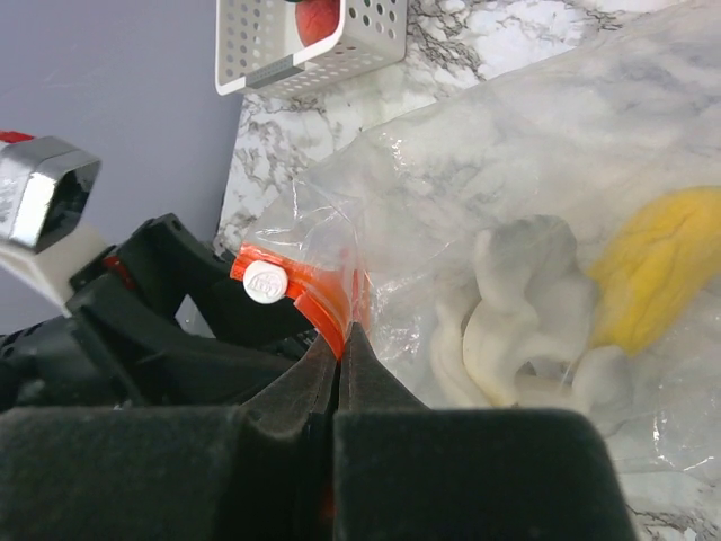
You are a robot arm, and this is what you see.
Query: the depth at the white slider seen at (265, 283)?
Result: 15.2 cm
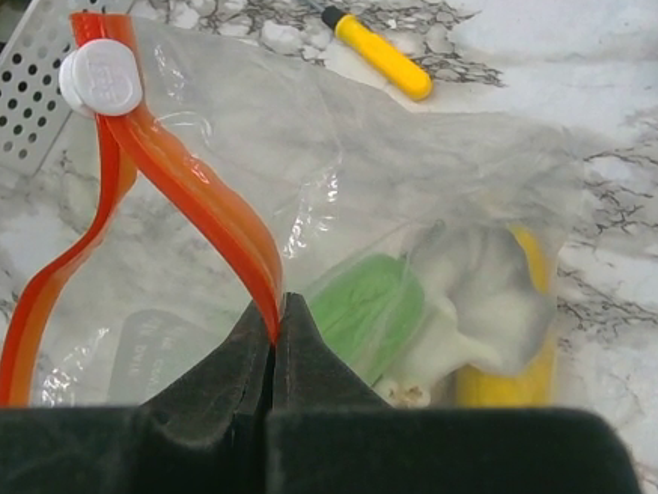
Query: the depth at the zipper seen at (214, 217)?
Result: 11.1 cm
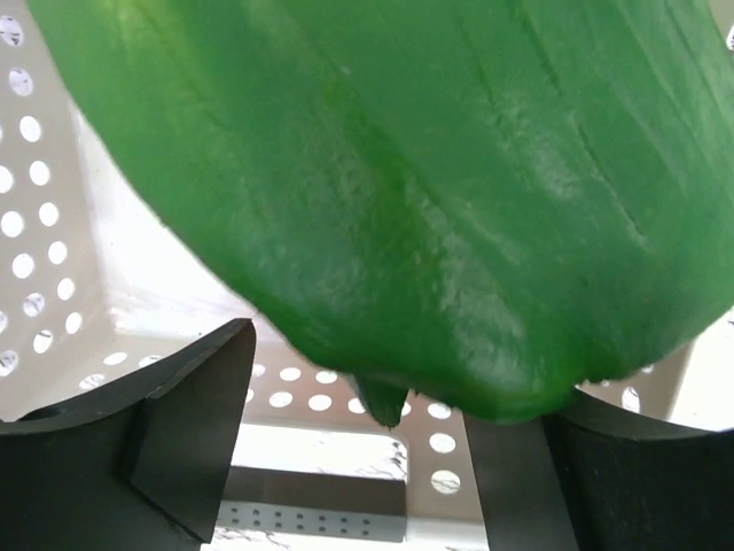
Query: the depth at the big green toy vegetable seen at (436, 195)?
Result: 5.1 cm
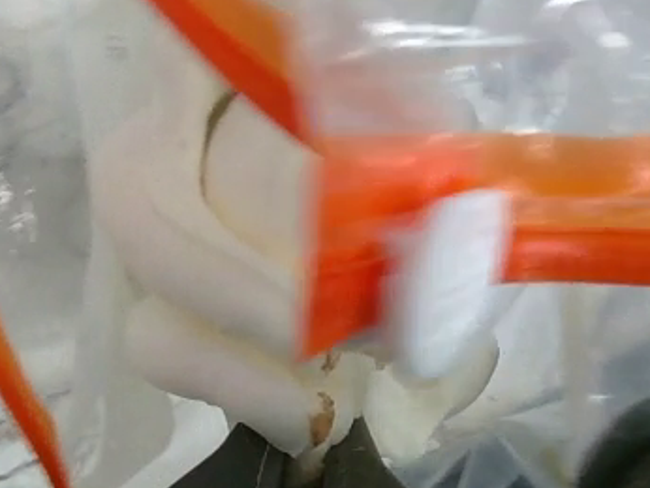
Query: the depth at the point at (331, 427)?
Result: 11.7 cm
